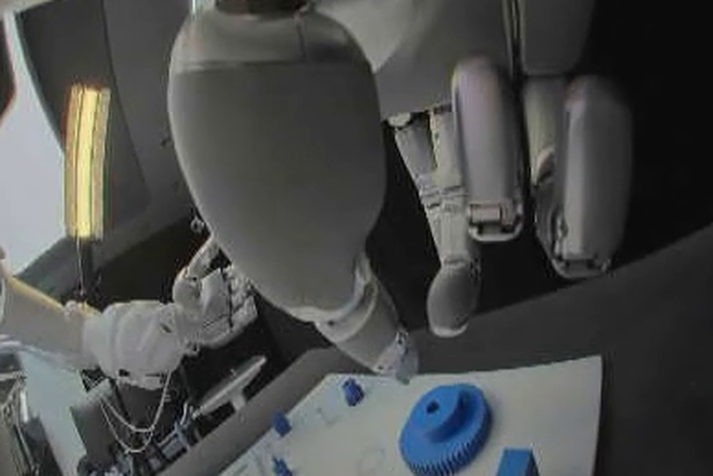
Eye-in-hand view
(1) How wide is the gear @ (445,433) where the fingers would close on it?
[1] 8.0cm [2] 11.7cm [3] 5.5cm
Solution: [3] 5.5cm
